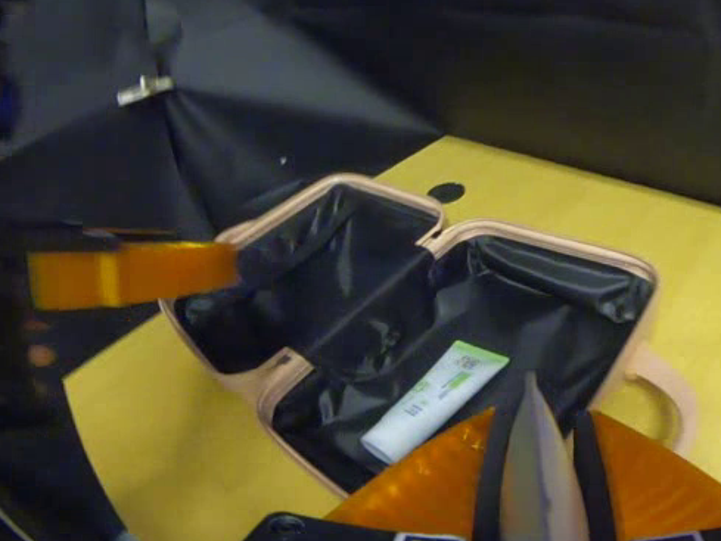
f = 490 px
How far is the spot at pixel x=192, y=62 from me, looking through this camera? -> about 69.8 cm
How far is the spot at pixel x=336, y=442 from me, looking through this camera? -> about 38.0 cm
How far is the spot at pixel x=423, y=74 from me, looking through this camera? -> about 57.8 cm
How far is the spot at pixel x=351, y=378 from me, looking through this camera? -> about 41.7 cm
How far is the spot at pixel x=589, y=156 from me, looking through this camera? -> about 50.8 cm
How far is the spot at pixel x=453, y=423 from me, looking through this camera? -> about 35.1 cm
